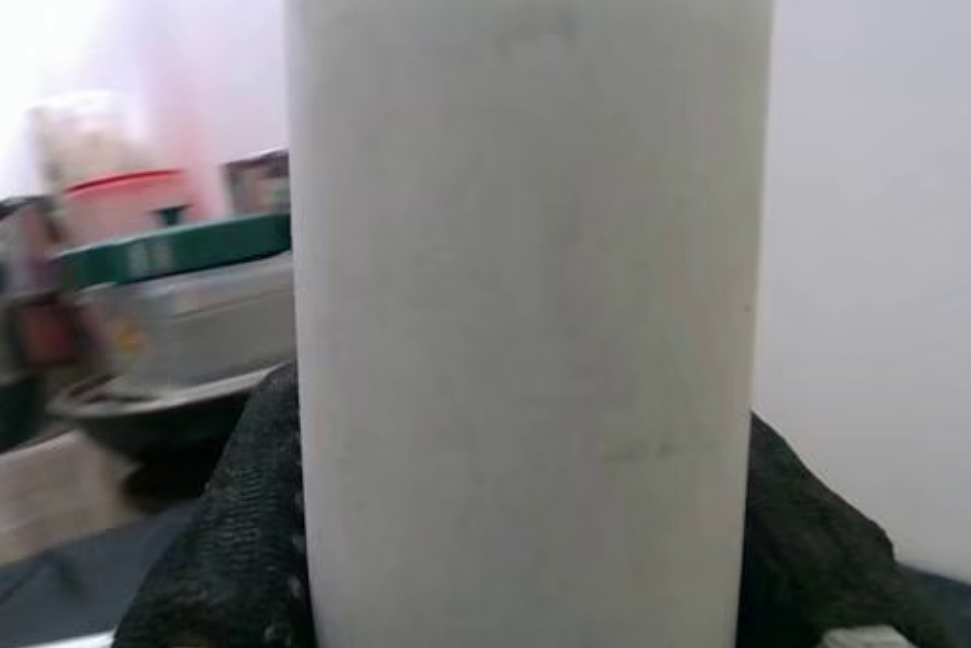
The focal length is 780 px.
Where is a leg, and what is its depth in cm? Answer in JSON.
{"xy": [530, 355], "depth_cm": 5.3}
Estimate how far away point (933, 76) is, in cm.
50.3
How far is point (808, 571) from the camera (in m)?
0.060
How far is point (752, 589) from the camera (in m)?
0.062
